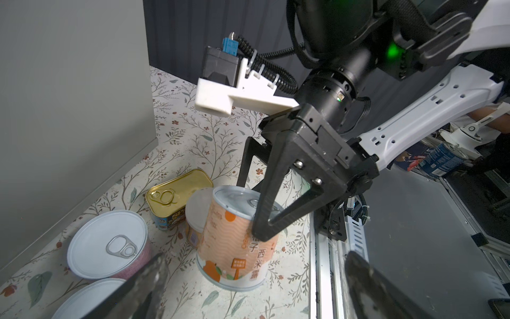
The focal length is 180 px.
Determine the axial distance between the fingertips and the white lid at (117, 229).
Close to 10.3 centimeters.

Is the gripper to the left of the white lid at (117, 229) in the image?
No

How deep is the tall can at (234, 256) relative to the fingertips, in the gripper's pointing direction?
3.7 centimeters ahead.

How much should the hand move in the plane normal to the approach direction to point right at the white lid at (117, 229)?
Move 16.9 centimeters to the left and 8.5 centimeters down.

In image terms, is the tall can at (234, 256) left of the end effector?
Yes

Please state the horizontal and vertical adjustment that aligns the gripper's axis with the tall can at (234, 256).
The in-plane displacement from the gripper axis to the tall can at (234, 256) amounts to 1.6 centimeters to the left and 4.4 centimeters down.

